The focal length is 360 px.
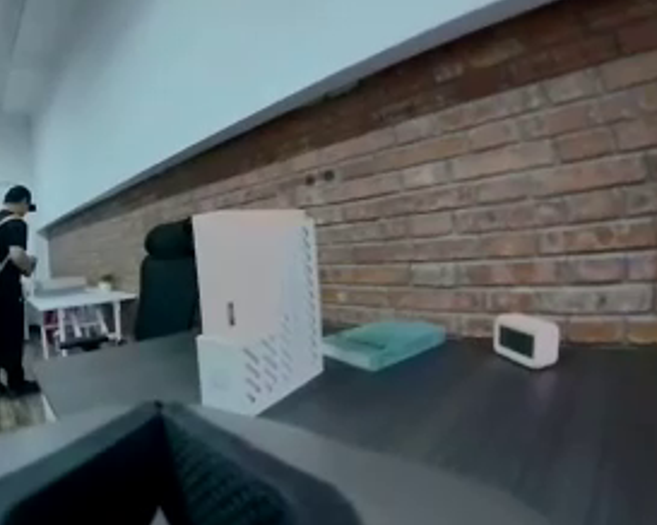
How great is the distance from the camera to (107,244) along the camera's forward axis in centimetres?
225.6

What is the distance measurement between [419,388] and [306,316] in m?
0.237

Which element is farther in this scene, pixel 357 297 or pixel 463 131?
pixel 357 297

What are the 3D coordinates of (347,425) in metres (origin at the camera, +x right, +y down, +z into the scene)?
(0.038, 0.237, 0.546)

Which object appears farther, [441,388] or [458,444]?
[441,388]

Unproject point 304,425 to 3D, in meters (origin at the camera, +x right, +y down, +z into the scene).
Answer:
(-0.024, 0.242, 0.542)

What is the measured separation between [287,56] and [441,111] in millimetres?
449

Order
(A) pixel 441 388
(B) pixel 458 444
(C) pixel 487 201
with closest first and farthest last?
(B) pixel 458 444, (A) pixel 441 388, (C) pixel 487 201

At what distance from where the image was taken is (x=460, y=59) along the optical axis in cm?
83.8

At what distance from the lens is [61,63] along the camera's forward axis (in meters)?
2.451

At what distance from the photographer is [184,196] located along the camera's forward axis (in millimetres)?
1587

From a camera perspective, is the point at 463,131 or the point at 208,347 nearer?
the point at 208,347

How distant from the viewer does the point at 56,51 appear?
8.136 feet

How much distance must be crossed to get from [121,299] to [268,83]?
1644mm

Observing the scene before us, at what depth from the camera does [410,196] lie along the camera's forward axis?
3.193 feet

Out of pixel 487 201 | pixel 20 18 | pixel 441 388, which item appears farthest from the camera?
pixel 20 18

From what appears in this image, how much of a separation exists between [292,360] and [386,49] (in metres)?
0.704

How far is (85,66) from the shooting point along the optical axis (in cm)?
200.2

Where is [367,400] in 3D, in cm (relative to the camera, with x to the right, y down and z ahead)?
(7.1, 22.7, 62.4)

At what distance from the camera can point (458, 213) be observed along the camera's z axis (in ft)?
2.982

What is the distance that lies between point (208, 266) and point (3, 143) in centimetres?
518.6

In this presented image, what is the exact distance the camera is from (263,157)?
1.258 m

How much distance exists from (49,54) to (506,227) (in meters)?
3.969
